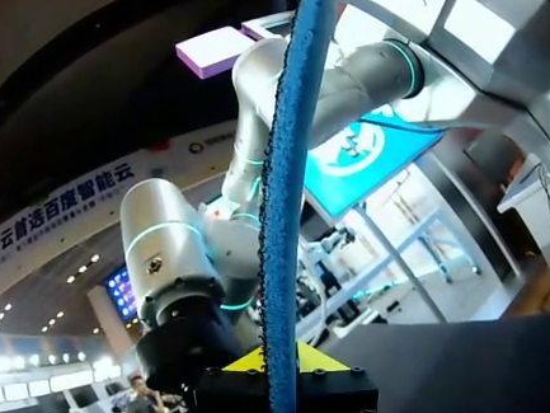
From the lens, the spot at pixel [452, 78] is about 1.2 feet away.
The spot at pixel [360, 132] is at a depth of 5.3 feet.
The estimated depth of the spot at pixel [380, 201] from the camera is 12.5 feet.
